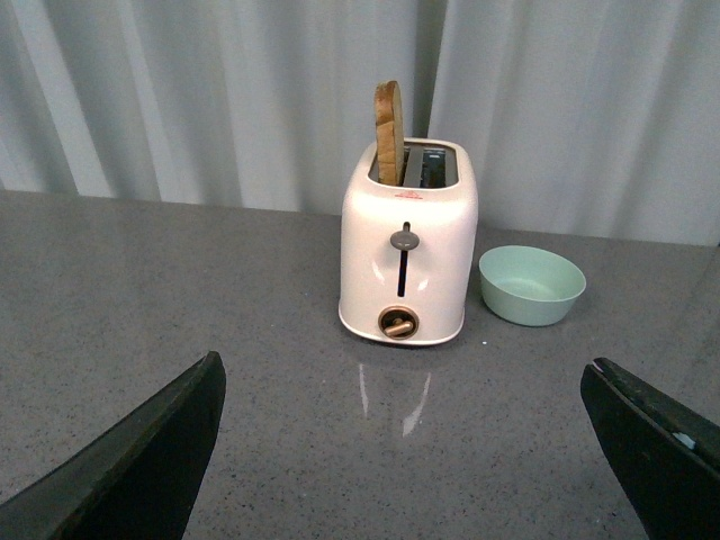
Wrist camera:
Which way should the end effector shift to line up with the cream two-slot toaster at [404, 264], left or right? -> Going by the photo, right.
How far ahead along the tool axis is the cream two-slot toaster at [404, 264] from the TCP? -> Looks like 26.9 centimetres.
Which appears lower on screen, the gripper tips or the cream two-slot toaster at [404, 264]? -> In the photo, the gripper tips appear lower than the cream two-slot toaster at [404, 264].
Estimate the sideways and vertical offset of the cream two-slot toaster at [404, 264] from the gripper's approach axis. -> Shift 3.1 centimetres right and 11.9 centimetres down.
